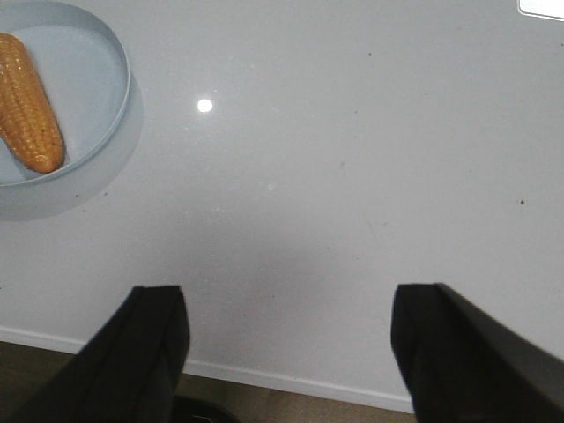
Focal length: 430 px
point (319,265) observed depth:
34.1 centimeters.
sensor-to-point (219,257) distance:
34.2 centimeters.
estimated 3D distance, point (460,298) to point (161,222):
28.6 centimeters.
point (251,167) compared to point (263,382), nearer:
Point (263,382).
distant one of point (132,147), point (460,298):
Point (132,147).
point (161,222) distance to camera:
35.1 centimeters.
